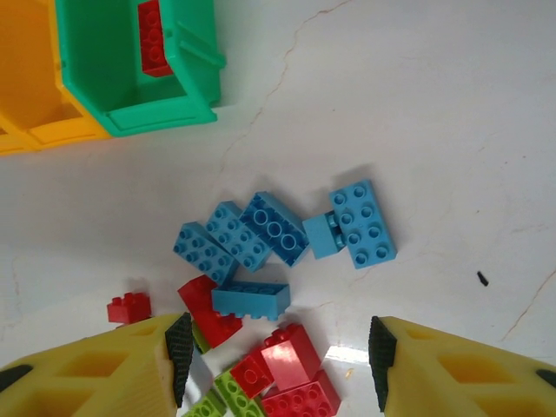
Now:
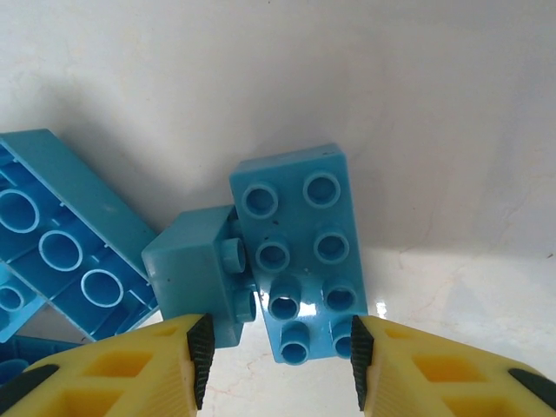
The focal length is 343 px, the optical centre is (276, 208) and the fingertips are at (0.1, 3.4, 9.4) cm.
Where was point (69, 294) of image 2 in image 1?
[277, 246]
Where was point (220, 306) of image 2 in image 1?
[331, 243]
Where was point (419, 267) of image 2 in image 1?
[417, 225]
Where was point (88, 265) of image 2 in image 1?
[283, 233]
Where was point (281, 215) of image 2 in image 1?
[347, 203]
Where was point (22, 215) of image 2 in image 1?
[262, 218]
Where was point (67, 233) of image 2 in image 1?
[276, 222]
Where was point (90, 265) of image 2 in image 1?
[284, 233]
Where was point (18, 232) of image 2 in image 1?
[260, 224]
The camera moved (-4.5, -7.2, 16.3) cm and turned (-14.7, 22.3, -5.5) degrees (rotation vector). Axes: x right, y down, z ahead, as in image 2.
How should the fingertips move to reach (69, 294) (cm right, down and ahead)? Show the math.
In image 1: (277, 246)
Lens distortion: small
Without the rotation = (277, 246) rotated by (14.7, -22.3, 5.5) degrees = (136, 149)
Disparity in y = 149 − 294 = -145 px
Pixels from centre = 149 − 208 = -59 px
Depth = (focal length × move down − pixels from centre × move ahead) ÷ disparity = (343 × (-7.2) − (-59) × 16.3) ÷ (-145) = (-2469.6 − (-961.7)) ÷ (-145) = -1507.9 ÷ (-145) = 10.4 cm
Right of the camera = (x − centre x) × depth ÷ focal length = (69 − 276) × 10.4 ÷ 343 = -6.3 cm
Down from the camera = (y − centre y) × depth ÷ focal length = (294 − 208) × 10.4 ÷ 343 = 2.6 cm
Offset = (right, down, depth) − fingertips = (-6.3, 2.6, 10.4) − (0.1, 3.4, 9.4) = (-6.4, -0.8, 1.0) cm
Between the fingers? no
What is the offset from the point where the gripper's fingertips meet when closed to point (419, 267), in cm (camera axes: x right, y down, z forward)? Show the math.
In image 1: (417, 225)
Lens distortion: small
Without the rotation = (417, 225) rotated by (14.7, -22.3, 5.5) degrees = (279, 144)
Disparity in x = 279 − 419 = -140 px
Pixels from centre = 279 − 276 = 3 px
Depth = (focal length × move right − pixels from centre × move ahead) ÷ disparity = (343 × (-4.5) − 3 × 16.3) ÷ (-140) = (-1543.5 − 48.9) ÷ (-140) = -1592.4 ÷ (-140) = 11.4 cm
Right of the camera = (x − centre x) × depth ÷ focal length = (419 − 276) × 11.4 ÷ 343 = 4.8 cm
Down from the camera = (y − centre y) × depth ÷ focal length = (267 − 208) × 11.4 ÷ 343 = 2.0 cm
Offset = (right, down, depth) − fingertips = (4.8, 2.0, 11.4) − (0.1, 3.4, 9.4) = (4.7, -1.4, 2.0) cm
Between the fingers? no
